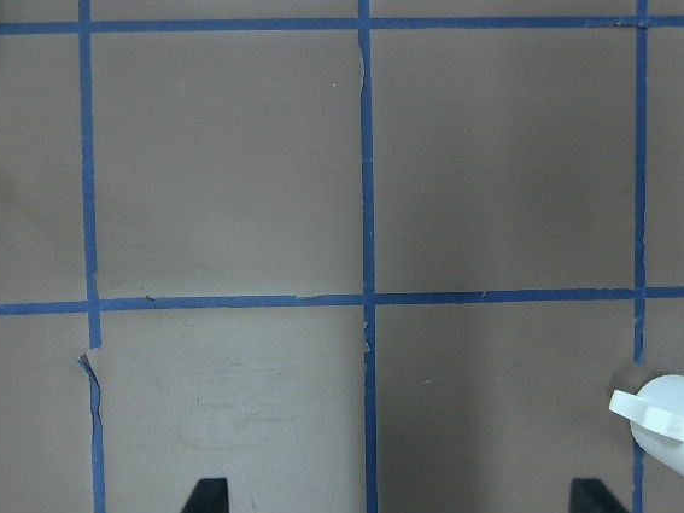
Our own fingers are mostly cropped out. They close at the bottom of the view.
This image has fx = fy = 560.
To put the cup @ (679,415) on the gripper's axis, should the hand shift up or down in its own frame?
Down.
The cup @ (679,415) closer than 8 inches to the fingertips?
No.
